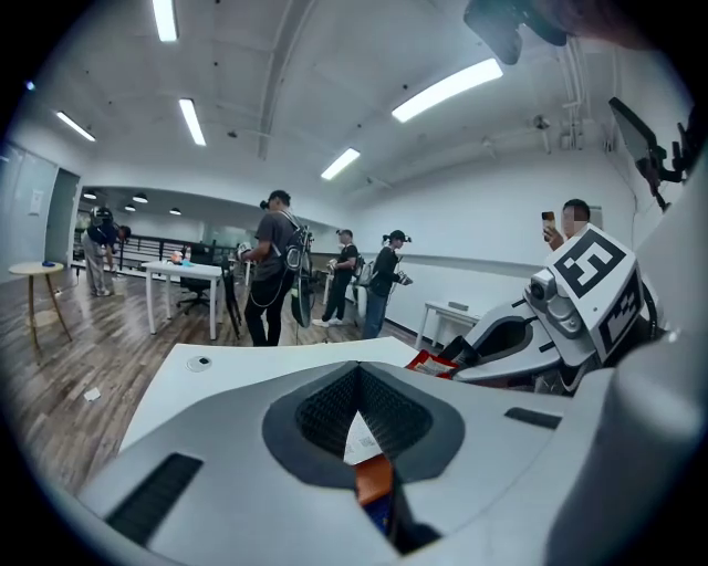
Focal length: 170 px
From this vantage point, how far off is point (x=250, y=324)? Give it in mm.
Looks like 1232 mm.

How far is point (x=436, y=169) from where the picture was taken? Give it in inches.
Around 98.9 in.

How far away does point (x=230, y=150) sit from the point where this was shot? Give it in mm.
Maybe 2689 mm.

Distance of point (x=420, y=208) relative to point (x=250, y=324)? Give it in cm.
Estimated: 310.4 cm.

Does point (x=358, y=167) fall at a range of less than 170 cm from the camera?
no

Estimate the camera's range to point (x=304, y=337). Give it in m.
It's 2.159 m away.

